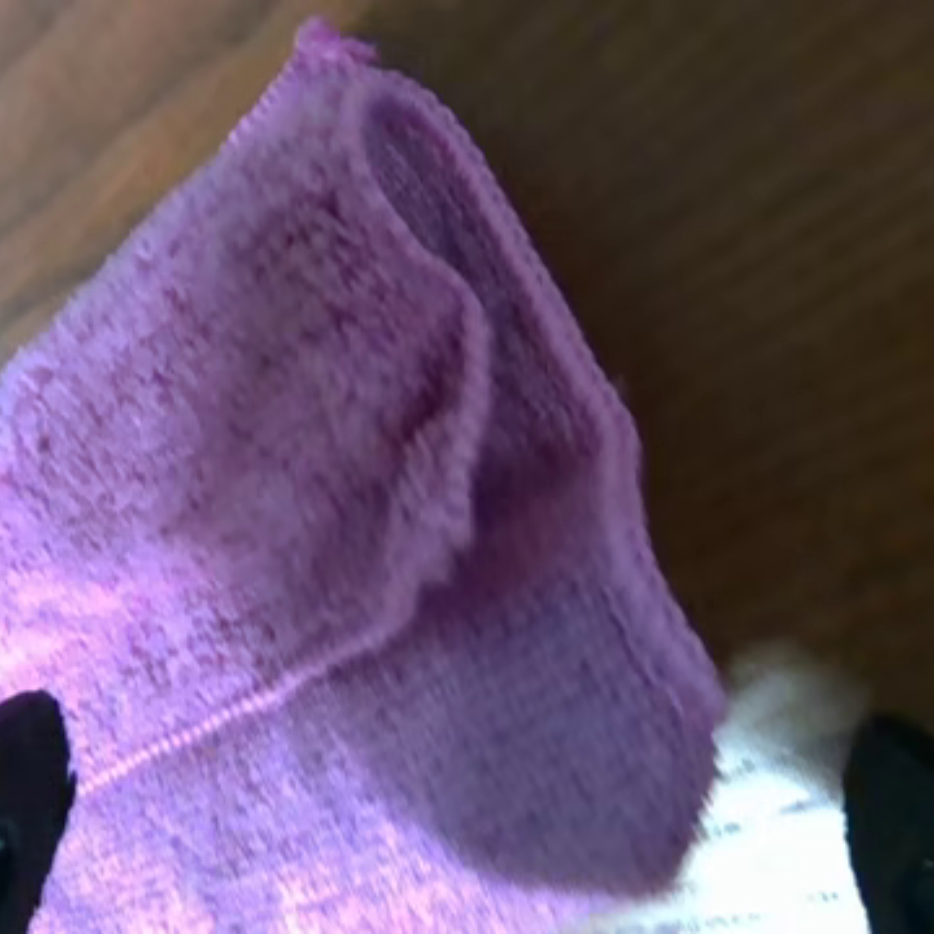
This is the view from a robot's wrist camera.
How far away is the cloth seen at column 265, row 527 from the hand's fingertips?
3.8 centimeters
